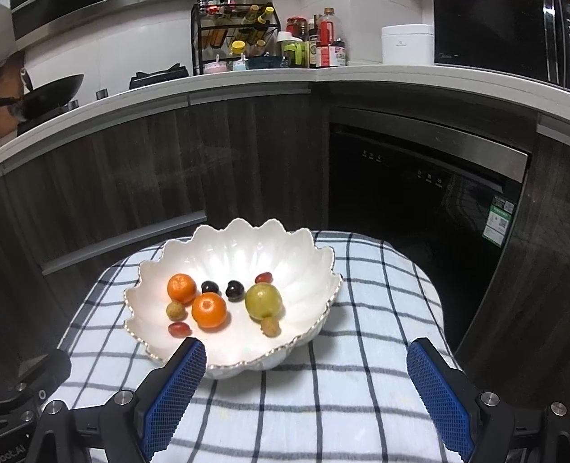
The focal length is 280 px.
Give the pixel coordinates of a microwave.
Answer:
[515,35]

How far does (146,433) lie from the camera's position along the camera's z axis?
0.181 feet

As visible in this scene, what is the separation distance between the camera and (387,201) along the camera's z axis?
667mm

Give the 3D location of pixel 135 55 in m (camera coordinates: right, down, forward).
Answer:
(-0.668, -0.788, 0.913)

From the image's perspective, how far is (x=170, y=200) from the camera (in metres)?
0.753

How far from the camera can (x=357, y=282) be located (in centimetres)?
40.9

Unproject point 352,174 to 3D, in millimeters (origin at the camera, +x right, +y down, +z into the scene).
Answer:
(190, -165, 773)

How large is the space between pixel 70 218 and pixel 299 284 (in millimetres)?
691

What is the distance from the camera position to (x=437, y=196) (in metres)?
0.512

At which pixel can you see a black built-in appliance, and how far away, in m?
(415, 193), 0.568 m

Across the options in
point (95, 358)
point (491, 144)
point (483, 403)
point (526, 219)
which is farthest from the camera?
point (491, 144)

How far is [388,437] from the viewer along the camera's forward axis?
0.647ft

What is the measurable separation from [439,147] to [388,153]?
0.506 feet

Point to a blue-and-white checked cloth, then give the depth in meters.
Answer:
[325,423], 0.223 meters

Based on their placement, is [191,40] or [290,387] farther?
[191,40]

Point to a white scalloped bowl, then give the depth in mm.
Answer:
(303, 261), 409 mm

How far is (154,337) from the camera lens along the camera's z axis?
0.981ft

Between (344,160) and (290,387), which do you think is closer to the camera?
(290,387)

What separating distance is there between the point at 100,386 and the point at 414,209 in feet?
2.212

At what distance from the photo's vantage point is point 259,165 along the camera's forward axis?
2.703 feet

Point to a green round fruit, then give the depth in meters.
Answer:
(263,302), 0.335 meters

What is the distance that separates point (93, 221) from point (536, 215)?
1012 millimetres
